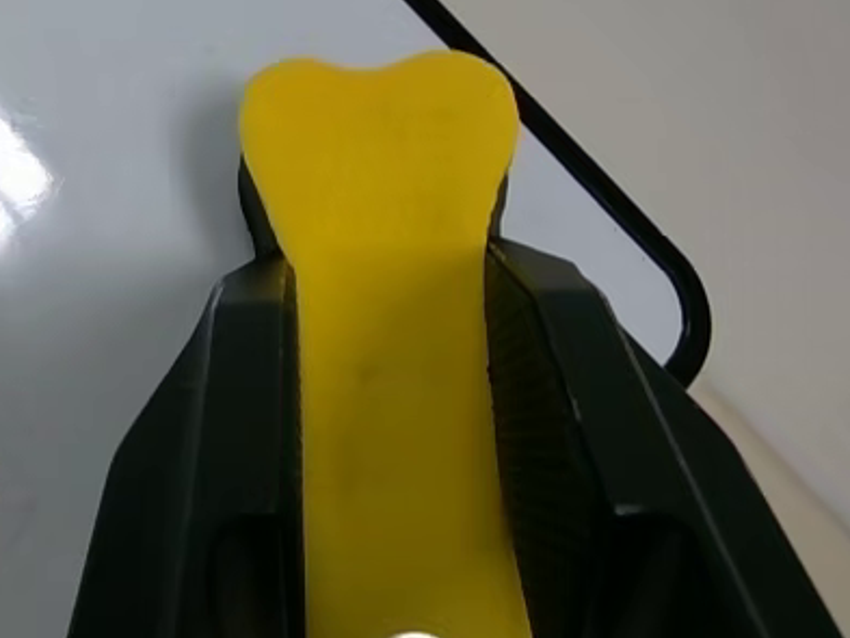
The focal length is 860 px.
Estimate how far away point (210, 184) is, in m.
0.112
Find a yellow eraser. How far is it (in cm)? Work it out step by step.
Pixel: (379, 167)
Endpoints: (377, 69), (391, 633)
Size in pixels = sqrt((391 - 377)**2 + (633 - 69)**2) = 564 px
Real size ~ 6.2 cm
Distance = focal length * real size / size in pixels = 860 * 6.2 / 564 = 9.5 cm
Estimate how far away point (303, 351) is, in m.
0.092
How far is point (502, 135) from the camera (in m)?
0.103
